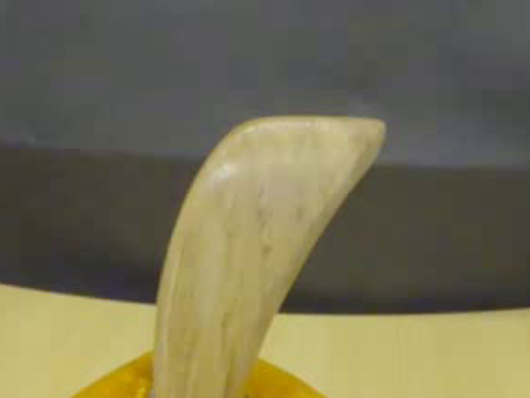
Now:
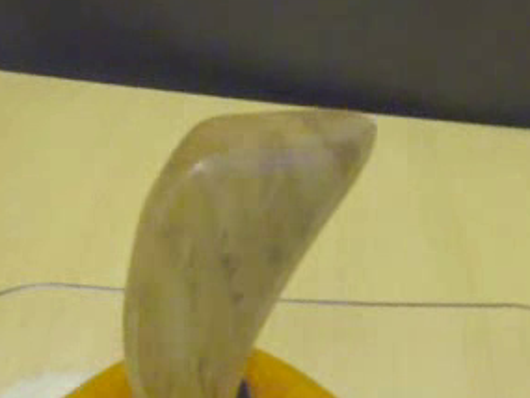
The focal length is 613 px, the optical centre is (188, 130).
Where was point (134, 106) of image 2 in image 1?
[88, 315]
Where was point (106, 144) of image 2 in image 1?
[62, 347]
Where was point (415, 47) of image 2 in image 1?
[333, 256]
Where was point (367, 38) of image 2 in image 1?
hidden
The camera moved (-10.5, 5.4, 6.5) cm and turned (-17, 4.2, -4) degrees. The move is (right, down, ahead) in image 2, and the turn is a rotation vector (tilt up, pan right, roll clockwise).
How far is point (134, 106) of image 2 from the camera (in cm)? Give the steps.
Match in image 1: (88, 315)
Lens distortion: too large to triangulate
Depth by eye ≈ 51.1 cm
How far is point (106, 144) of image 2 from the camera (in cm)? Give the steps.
Match in image 1: (62, 347)
Lens distortion: too large to triangulate
Depth by eye ≈ 45.6 cm
